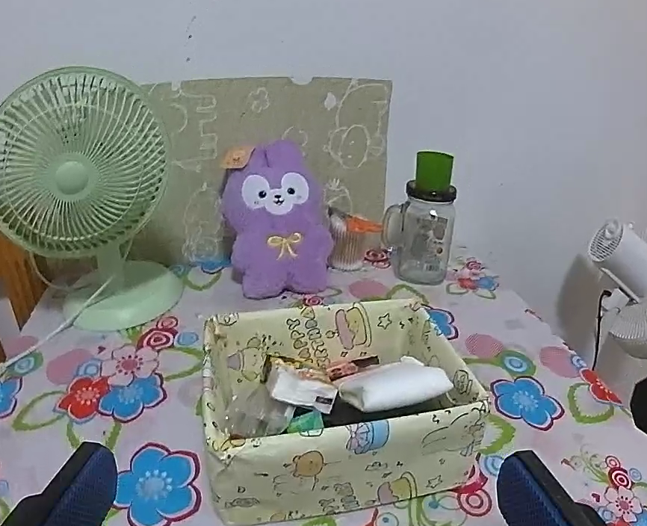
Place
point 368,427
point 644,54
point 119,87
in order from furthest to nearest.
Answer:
point 644,54 > point 119,87 > point 368,427

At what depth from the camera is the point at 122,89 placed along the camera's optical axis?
411 millimetres

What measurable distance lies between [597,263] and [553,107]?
29.9 cm

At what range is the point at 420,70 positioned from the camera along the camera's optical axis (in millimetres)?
674

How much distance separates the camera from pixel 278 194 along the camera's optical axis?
0.614 metres

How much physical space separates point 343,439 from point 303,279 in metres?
0.364

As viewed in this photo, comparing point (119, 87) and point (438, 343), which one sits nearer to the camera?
point (438, 343)

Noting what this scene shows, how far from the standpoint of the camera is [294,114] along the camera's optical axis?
66.5 cm

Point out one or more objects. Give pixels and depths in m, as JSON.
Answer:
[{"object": "purple plush rabbit", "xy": [277, 231], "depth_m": 0.601}, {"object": "small cup", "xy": [348, 242], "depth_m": 0.681}, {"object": "white soft pack", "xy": [393, 388], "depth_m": 0.314}, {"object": "green lid", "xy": [435, 170], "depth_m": 0.608}, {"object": "yellow cartoon-print box", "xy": [337, 474], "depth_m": 0.278}, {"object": "green desk fan", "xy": [75, 190], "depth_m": 0.413}]

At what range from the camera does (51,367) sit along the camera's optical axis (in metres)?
0.458

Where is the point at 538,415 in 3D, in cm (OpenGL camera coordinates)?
(22.2, -14.9, -41.5)

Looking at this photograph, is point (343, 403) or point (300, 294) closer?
point (343, 403)

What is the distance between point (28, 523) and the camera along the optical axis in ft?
0.214

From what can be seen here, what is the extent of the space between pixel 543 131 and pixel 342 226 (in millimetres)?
436

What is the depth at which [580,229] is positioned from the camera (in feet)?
2.841

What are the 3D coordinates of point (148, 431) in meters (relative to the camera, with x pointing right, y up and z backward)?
(-0.163, -0.154, -0.384)

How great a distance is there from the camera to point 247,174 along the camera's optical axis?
62.2 cm

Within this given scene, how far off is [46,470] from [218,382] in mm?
189
